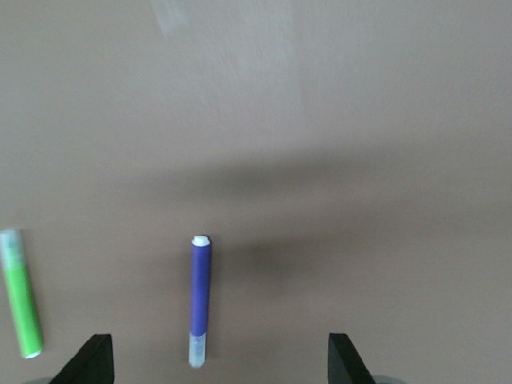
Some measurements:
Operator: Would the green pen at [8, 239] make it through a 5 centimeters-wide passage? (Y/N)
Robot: Y.
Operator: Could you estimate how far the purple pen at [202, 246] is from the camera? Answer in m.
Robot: 0.319
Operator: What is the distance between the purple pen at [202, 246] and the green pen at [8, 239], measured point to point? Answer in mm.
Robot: 178
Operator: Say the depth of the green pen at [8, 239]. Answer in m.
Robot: 0.331
